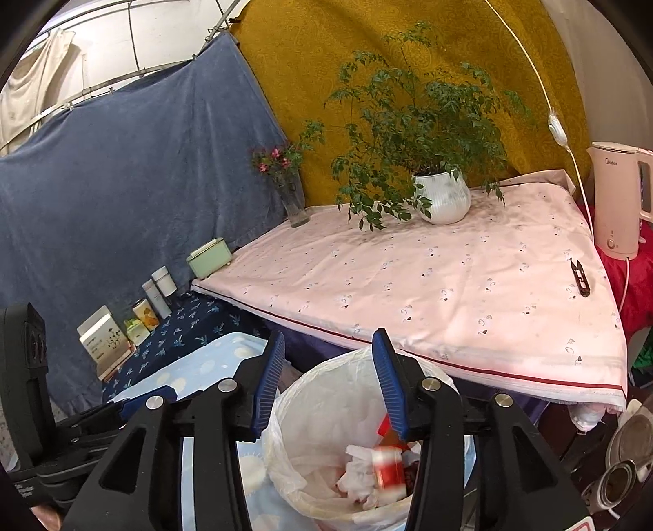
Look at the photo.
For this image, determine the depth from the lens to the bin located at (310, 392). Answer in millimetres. Depth: 358 millimetres.
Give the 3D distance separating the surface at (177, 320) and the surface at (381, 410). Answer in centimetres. About 89.8 centimetres apart.
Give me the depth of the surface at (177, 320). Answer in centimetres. The depth is 91.8 centimetres.
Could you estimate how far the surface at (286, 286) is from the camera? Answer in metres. Close to 0.613 metres.
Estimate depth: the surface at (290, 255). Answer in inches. Estimated at 33.0 inches.
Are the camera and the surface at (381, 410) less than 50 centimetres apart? Yes
